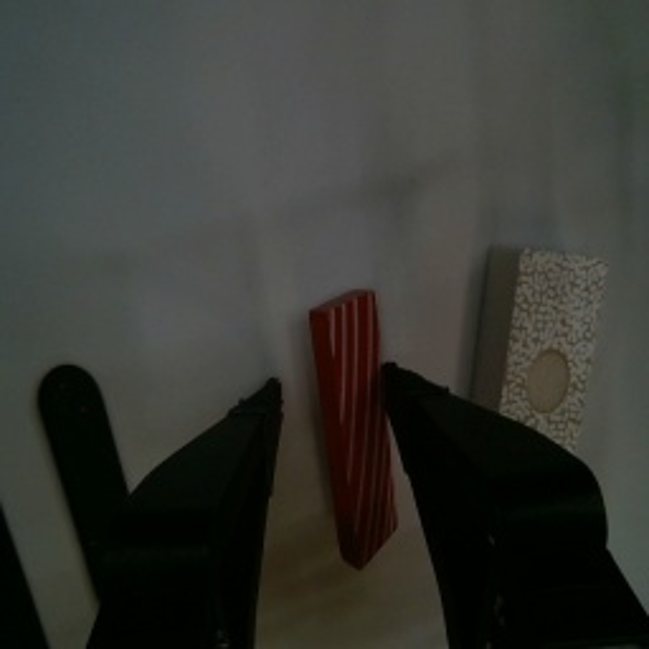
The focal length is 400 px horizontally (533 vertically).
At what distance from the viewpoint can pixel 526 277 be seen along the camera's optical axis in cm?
14.1

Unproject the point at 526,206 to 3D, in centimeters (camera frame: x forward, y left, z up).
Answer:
(15.5, -7.8, 3.6)

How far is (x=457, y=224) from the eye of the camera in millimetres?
153

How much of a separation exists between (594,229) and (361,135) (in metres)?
0.100

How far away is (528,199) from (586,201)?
0.025 metres

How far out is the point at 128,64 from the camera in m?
0.129

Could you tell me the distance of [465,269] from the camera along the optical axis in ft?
0.512

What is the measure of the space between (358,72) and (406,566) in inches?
5.94

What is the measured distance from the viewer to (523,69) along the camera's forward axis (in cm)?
14.7

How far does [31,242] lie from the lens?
13.1 cm

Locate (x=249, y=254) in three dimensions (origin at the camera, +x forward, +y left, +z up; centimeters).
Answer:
(14.4, 2.8, 2.0)

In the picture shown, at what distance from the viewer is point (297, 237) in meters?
0.146

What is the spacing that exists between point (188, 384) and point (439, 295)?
99 mm

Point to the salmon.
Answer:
[351,452]

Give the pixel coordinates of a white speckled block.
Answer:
(541, 358)

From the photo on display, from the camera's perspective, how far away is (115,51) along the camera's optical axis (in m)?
0.128
